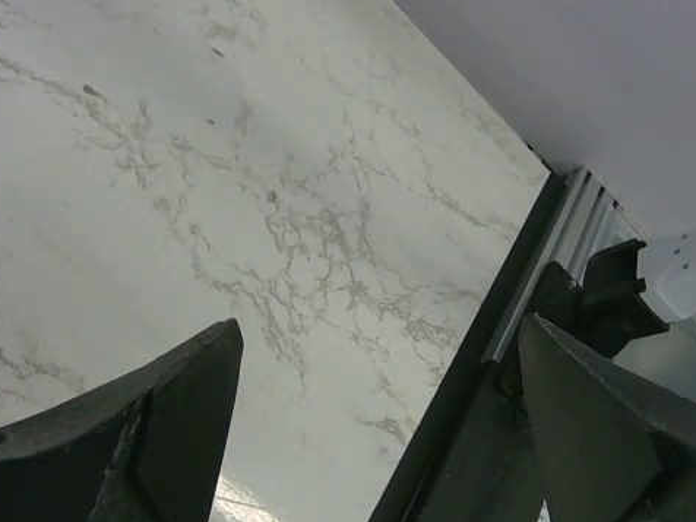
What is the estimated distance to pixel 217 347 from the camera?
13.0cm

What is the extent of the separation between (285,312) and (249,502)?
146 mm

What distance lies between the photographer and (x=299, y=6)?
62.2 centimetres

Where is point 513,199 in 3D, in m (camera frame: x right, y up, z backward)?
(0.203, 0.075, -0.688)

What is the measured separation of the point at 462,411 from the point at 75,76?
1.422ft

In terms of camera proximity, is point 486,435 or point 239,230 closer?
point 239,230

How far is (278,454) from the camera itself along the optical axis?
426 mm

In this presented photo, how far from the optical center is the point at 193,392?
0.115m

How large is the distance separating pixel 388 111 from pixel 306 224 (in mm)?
192

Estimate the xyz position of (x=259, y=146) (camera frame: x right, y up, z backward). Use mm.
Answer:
(-79, 103, -523)

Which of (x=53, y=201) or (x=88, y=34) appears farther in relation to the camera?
(x=88, y=34)

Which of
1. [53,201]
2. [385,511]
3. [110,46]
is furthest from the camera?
[110,46]

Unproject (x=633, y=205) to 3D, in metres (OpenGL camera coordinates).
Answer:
(0.414, 0.081, -0.803)

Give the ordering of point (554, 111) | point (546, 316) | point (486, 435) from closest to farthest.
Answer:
point (486, 435) < point (546, 316) < point (554, 111)

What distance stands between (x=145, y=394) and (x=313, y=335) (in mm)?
382

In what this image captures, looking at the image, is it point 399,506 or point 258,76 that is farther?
point 258,76

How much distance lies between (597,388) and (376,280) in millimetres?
439

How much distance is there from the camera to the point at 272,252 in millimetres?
488

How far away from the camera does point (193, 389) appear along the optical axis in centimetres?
11.5

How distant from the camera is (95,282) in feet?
1.337

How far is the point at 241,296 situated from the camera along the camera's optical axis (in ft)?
1.506

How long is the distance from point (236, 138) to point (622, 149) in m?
0.535

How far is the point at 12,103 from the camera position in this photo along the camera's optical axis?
0.426 meters
